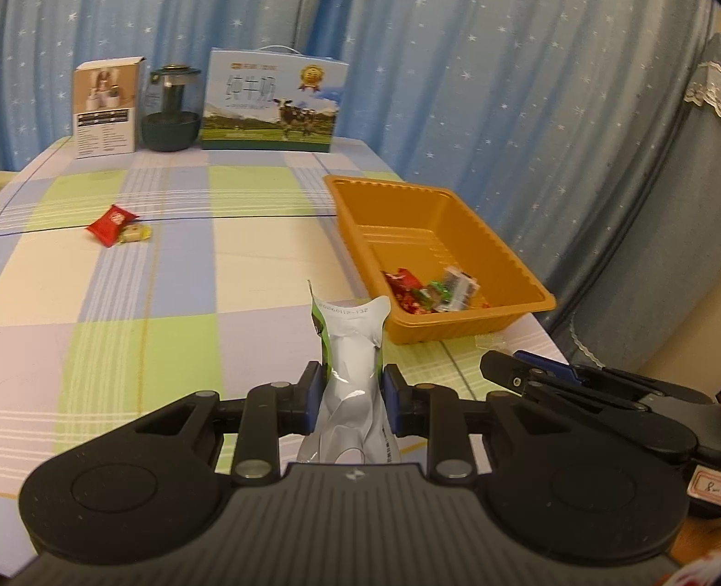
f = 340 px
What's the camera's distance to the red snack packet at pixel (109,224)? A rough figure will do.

The red snack packet at pixel (109,224) sits about 33 centimeters away.

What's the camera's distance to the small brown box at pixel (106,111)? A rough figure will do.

The small brown box at pixel (106,111) sits about 44 centimeters away.

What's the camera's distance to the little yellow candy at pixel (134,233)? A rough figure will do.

The little yellow candy at pixel (134,233) sits about 34 centimeters away.

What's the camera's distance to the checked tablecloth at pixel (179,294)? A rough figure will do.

The checked tablecloth at pixel (179,294) sits about 31 centimeters away.

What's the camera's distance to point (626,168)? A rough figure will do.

Point (626,168) sits about 92 centimeters away.

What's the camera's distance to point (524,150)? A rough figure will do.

Point (524,150) sits about 96 centimeters away.

